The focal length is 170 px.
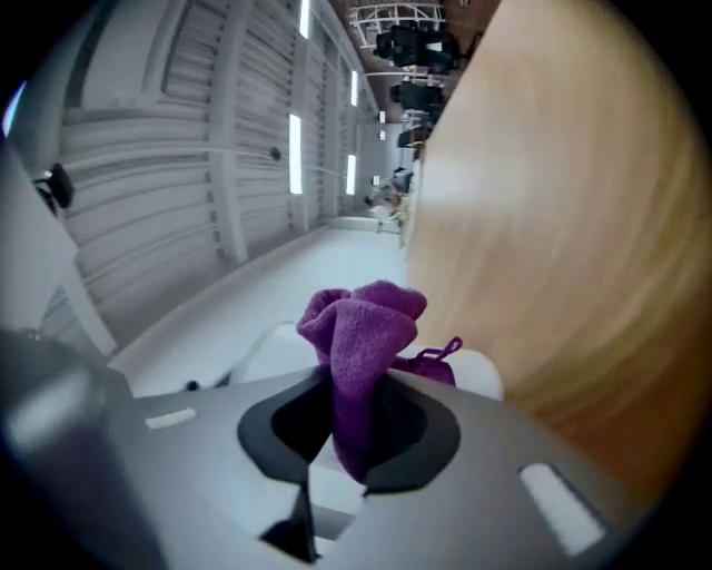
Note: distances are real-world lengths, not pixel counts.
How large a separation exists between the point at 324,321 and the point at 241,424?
2.61 inches

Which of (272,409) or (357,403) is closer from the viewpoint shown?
(272,409)

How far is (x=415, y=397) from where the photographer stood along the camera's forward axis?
0.062 m

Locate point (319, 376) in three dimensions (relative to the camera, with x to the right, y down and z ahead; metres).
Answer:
(-0.019, 0.049, 0.081)

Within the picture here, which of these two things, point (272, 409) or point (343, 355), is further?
point (343, 355)

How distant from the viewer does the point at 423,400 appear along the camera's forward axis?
60mm

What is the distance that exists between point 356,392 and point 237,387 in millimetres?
58

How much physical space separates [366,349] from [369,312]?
0.019m

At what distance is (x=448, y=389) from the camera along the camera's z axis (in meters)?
0.066

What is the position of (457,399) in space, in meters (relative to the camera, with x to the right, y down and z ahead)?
(0.045, 0.051, 0.059)

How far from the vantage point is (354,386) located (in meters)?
0.078

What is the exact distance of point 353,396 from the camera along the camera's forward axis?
0.078 m

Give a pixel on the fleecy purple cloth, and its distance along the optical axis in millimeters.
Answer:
(367, 322), 84 millimeters

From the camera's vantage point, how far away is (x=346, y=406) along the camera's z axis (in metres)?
0.079

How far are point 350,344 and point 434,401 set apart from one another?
4.7 centimetres

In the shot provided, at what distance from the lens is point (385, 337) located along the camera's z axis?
82 mm

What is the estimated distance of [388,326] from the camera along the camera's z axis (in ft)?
0.276
